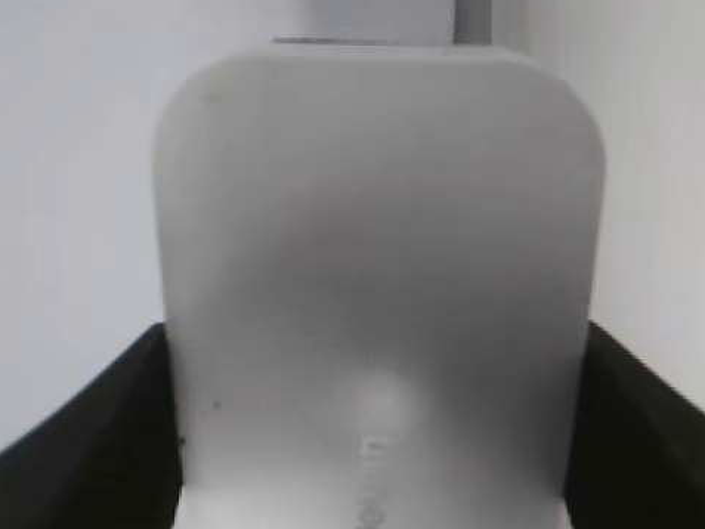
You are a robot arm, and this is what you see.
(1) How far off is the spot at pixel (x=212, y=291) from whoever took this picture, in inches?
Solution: 4.1in
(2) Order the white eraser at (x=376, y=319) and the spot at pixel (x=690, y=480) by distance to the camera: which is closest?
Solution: the spot at pixel (x=690, y=480)
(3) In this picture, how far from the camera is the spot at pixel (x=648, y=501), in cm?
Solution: 8.3cm
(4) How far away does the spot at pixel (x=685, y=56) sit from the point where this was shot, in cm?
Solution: 28.3cm
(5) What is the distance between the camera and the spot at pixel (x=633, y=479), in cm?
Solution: 8.7cm
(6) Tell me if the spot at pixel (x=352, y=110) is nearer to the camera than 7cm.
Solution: no
